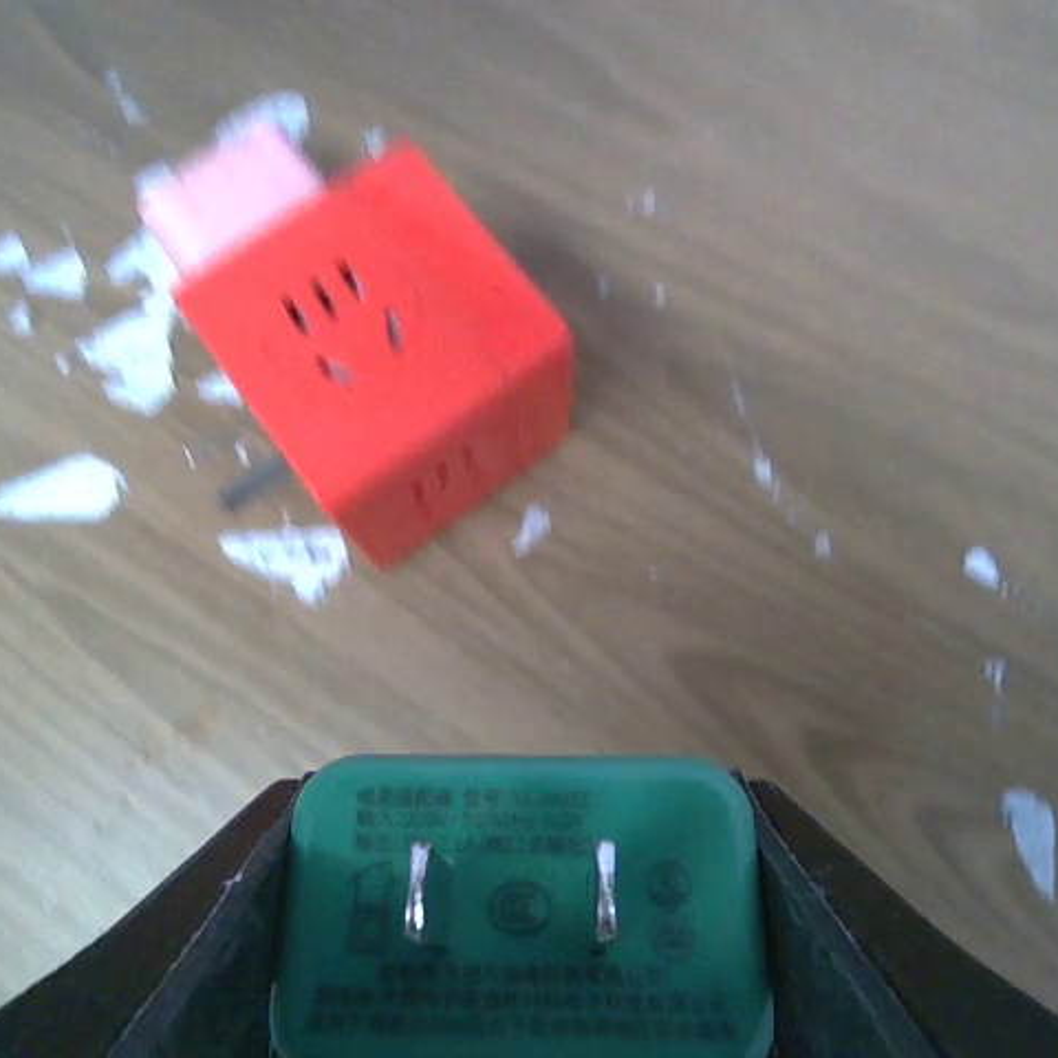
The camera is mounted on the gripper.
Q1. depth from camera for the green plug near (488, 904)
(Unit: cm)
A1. ~7.0 centimetres

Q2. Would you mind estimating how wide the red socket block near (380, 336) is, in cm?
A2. ~5.8 centimetres

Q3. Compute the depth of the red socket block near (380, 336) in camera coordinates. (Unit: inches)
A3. ~6.5 inches

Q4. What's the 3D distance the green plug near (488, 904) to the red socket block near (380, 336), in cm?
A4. ~11.9 centimetres

